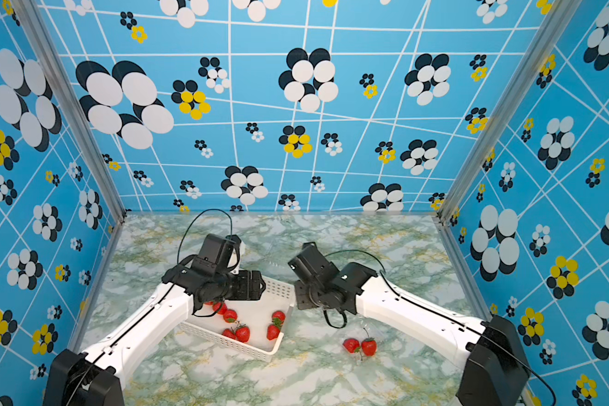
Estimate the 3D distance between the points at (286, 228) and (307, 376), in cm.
51.2
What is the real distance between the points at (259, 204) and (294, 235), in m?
0.186
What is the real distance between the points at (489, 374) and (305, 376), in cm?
49.9
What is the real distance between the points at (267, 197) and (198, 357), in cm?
60.1
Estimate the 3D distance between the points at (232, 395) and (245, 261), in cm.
40.9
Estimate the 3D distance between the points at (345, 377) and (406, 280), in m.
0.371
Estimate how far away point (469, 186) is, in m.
1.128
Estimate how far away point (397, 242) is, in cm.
115.3
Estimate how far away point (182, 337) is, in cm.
93.5
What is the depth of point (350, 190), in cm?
119.7
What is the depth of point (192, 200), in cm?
122.9
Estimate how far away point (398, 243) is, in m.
1.147
